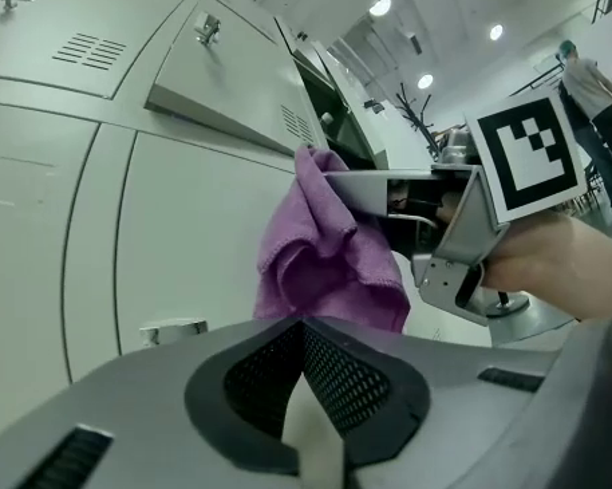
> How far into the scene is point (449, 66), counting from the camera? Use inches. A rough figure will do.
120 inches
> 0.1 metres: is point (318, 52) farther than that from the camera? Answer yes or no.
yes
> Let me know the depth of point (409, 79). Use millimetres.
3436 millimetres
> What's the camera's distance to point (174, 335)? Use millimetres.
111 millimetres
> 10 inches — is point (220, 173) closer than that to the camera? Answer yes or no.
yes
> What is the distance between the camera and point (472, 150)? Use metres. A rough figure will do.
0.10 metres
